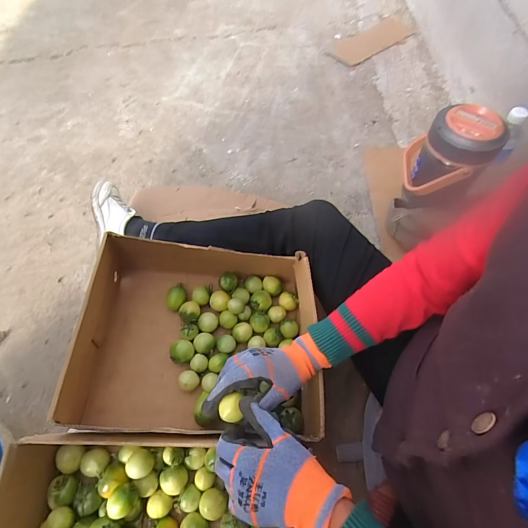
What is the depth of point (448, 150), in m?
0.650
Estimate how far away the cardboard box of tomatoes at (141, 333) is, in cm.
51.0
